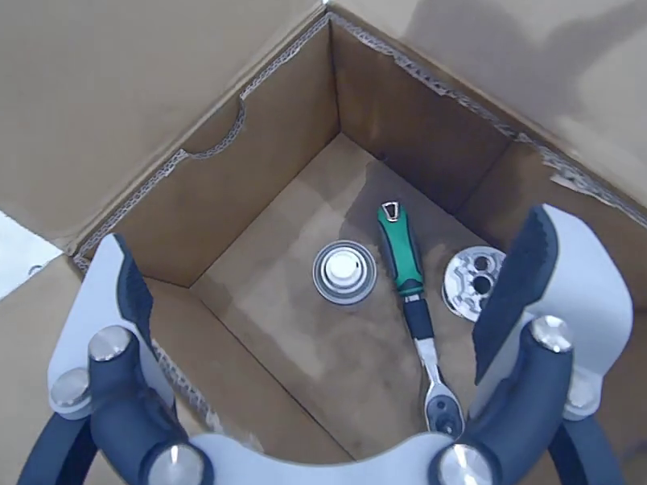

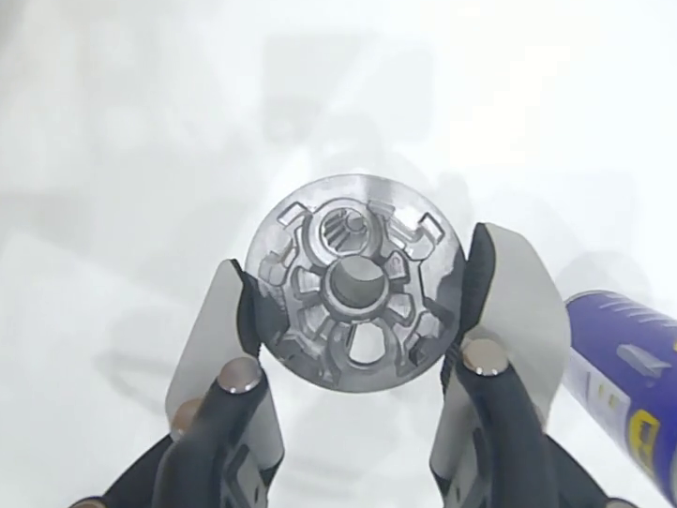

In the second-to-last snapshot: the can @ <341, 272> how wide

2 inches.

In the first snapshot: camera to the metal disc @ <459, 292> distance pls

12 inches.

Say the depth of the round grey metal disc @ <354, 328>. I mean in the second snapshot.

4 inches.

